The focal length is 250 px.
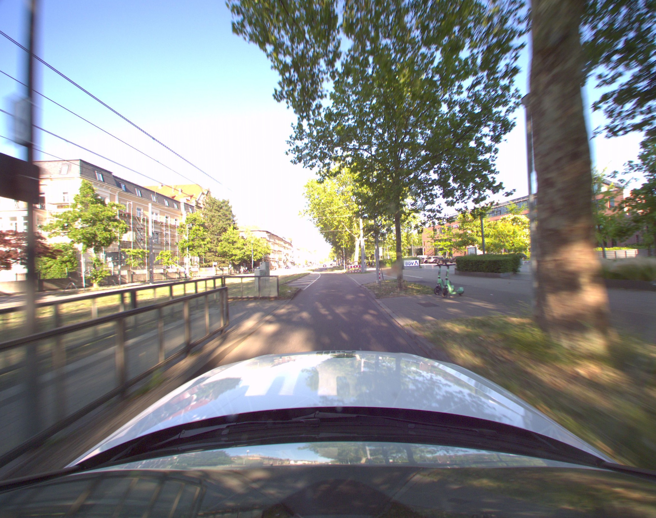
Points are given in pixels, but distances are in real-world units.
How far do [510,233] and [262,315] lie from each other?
38.7m

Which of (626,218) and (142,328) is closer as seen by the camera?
(142,328)

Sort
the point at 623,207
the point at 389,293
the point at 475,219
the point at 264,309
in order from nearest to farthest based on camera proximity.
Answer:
1. the point at 264,309
2. the point at 389,293
3. the point at 475,219
4. the point at 623,207

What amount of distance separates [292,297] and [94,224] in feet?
81.6

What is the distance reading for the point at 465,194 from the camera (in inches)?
434

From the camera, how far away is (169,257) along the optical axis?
45.4 m

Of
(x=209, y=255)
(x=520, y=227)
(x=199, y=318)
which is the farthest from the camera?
(x=209, y=255)

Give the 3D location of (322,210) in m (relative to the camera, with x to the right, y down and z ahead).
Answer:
(-1.46, -6.95, 36.66)

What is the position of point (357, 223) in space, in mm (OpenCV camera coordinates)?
(3952, -5371, 38746)

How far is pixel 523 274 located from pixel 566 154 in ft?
50.6

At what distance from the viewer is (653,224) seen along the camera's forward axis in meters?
12.1

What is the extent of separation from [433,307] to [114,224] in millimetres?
29880

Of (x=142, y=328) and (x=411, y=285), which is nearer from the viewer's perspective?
(x=142, y=328)

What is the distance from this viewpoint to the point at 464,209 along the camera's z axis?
11396 mm

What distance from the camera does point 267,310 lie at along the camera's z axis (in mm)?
7451

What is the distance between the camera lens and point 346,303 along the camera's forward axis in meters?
8.45

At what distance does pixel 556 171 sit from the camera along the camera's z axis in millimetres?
3055

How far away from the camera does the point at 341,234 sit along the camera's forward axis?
1758 inches

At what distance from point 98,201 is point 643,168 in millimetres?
41032

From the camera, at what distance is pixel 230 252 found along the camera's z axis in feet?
176

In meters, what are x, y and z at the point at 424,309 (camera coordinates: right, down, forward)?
(2.57, 1.44, 6.86)

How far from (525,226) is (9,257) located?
59588 mm
